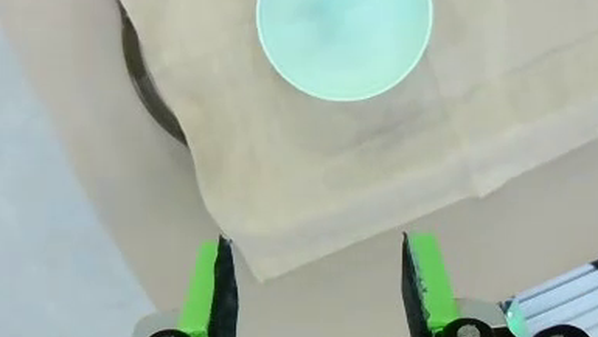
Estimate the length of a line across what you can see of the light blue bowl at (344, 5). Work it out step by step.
True size ~ 11.5 cm
Edge pixels: (257, 13), (432, 13)
Apparent size = 432 - 257 = 175 px
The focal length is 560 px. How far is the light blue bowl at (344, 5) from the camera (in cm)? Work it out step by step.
Distance = focal length * true size / apparent size = 560 * 11.5 / 175 = 36.8 cm
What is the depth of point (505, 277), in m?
0.477
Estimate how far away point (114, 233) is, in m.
0.467
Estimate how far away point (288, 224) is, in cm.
43.9
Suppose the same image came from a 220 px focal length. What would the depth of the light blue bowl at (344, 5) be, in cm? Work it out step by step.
Distance = focal length * true size / apparent size = 220 * 11.5 / 175 = 14.5 cm
